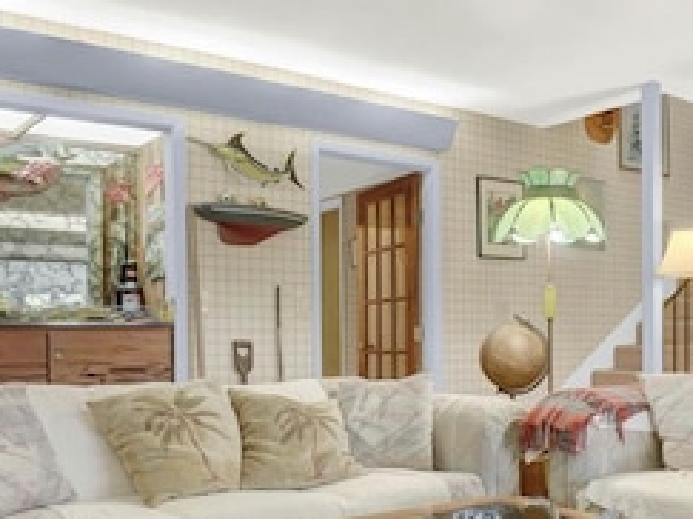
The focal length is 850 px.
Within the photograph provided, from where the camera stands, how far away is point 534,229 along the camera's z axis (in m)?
3.71

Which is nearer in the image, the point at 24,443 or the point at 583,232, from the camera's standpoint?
the point at 24,443

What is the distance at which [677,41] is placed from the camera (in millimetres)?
4304

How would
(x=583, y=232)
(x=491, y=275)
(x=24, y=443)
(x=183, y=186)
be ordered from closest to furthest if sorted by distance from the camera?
(x=24, y=443), (x=583, y=232), (x=183, y=186), (x=491, y=275)

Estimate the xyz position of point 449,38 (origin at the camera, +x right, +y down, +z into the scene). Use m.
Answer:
(0.53, -1.08, 4.33)

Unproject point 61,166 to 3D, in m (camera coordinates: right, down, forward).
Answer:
(-1.81, -0.57, 5.82)

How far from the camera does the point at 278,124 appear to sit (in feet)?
16.0

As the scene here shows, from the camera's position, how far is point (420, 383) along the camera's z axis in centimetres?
349

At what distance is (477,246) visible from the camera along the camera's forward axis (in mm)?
5579

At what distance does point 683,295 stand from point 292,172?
11.4ft

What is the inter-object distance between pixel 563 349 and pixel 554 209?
256cm

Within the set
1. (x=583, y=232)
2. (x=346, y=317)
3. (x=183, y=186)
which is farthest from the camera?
(x=346, y=317)

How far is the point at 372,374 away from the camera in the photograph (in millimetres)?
6565

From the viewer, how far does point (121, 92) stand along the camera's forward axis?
172 inches

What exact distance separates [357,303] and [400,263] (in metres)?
0.96

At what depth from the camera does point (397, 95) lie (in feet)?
17.4

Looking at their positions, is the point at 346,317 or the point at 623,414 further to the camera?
the point at 346,317

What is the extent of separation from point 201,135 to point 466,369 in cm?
221

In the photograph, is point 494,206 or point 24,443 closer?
point 24,443

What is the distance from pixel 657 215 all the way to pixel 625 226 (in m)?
1.60

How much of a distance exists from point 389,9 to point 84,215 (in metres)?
2.79

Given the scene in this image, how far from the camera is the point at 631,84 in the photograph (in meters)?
4.99

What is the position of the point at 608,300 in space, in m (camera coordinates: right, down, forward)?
(2.04, 0.32, 6.36)
